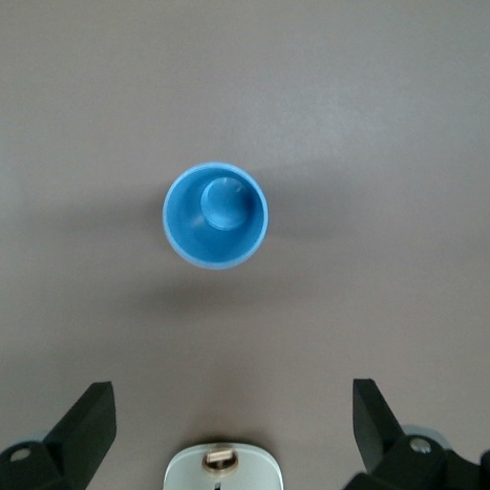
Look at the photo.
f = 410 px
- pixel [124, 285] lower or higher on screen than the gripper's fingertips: higher
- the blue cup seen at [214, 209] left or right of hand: left
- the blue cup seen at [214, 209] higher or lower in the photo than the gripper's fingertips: higher
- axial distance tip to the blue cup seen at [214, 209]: 26.9 centimetres
